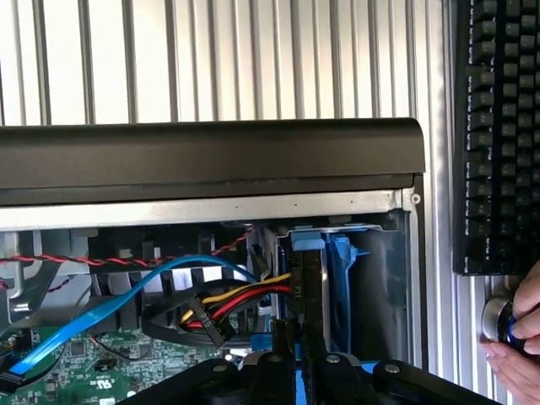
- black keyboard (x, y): (498, 126)
